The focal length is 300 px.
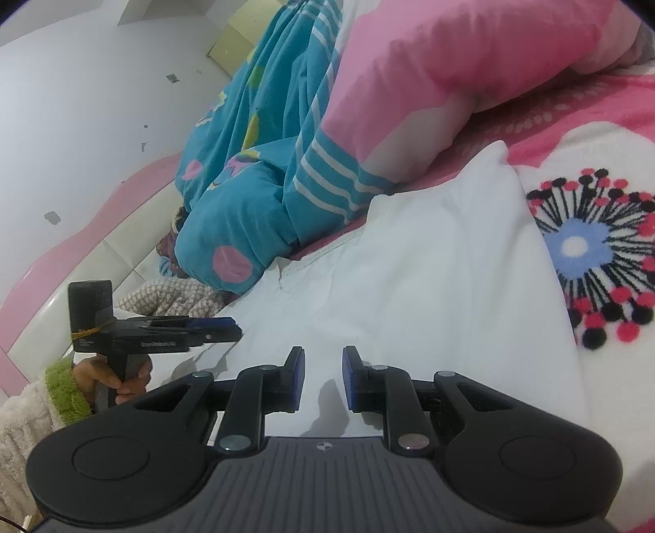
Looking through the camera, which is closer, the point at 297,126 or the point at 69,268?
the point at 297,126

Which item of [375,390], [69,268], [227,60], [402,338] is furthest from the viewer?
[227,60]

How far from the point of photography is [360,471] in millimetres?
49

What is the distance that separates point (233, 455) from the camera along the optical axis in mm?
53

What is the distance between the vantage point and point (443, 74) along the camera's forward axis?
19.5 centimetres

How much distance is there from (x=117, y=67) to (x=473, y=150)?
6.570 feet

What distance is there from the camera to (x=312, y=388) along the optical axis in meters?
0.163

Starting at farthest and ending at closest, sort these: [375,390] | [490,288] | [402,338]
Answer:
[402,338] → [490,288] → [375,390]

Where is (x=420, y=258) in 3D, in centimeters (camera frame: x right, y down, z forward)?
(6.0, -1.3, 19.0)

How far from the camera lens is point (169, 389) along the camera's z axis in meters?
0.076

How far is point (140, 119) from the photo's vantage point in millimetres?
1241

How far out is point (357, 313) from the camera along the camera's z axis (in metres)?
0.197

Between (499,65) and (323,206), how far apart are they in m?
0.227

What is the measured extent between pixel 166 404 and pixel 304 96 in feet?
1.303

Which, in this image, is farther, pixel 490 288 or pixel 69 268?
pixel 69 268

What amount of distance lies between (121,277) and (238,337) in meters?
0.963

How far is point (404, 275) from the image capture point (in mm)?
191

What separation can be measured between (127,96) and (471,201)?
6.036ft

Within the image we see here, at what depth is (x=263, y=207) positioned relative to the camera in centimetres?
34.8

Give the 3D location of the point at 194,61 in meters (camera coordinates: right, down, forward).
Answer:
(-0.912, -1.495, 1.557)

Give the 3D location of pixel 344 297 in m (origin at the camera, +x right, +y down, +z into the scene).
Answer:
(0.012, 0.013, 0.218)

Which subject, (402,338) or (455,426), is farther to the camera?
(402,338)

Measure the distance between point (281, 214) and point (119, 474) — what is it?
331mm
